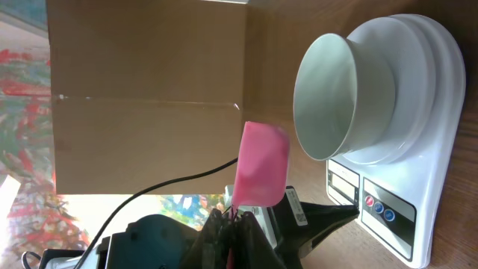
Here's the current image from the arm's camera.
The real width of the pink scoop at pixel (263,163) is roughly 0.9 in.
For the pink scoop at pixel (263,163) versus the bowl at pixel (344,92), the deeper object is the bowl.
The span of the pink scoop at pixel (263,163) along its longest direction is 1.4 in.
